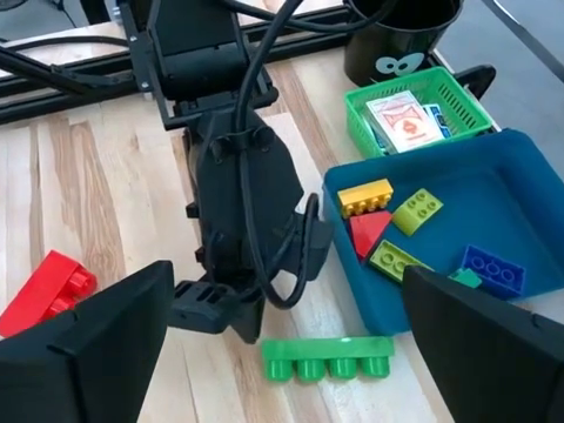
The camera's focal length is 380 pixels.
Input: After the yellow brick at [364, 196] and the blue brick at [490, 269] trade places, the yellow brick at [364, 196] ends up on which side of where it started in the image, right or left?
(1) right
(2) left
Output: 1
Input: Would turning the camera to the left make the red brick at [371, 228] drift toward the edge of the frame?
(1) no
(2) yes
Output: 2
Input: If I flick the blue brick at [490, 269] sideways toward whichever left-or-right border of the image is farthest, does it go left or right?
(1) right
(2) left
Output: 2
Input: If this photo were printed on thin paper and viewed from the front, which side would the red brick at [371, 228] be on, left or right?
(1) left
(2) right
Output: 2
